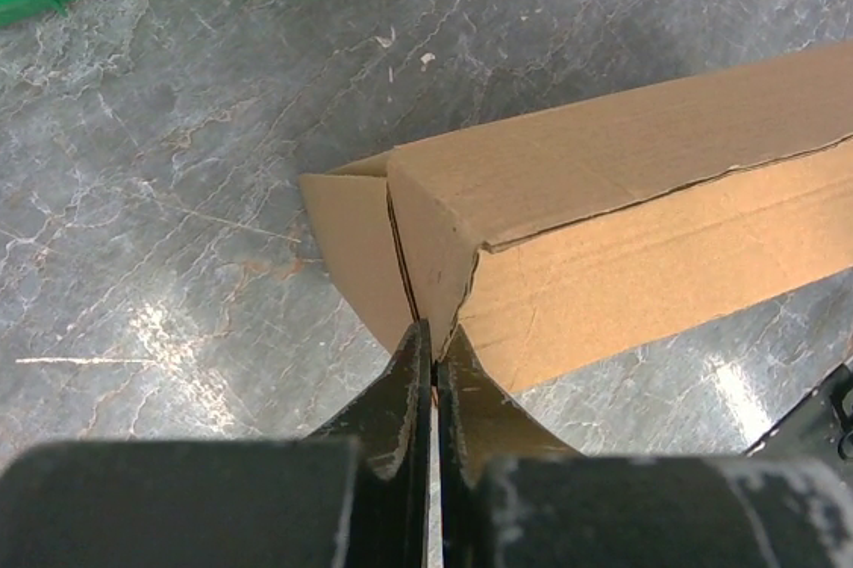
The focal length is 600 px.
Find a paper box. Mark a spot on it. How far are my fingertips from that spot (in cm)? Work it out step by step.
Where the fingertips would meet: pixel (434, 338), depth: about 14.9 cm
Paper box: pixel (611, 235), depth: about 16.1 cm
Forward = object depth - fingertip depth = 16.1 - 14.9 = 1.2 cm
Right of the fingertips: about 4.8 cm
Down from the fingertips: about -2.6 cm
Total distance = sqrt(forward^2 + right^2 + down^2) = sqrt(1.2^2 + 4.8^2 + (-2.6)^2) = 5.6 cm
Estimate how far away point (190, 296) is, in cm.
30.3
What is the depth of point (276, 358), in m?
0.32
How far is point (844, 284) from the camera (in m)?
0.45
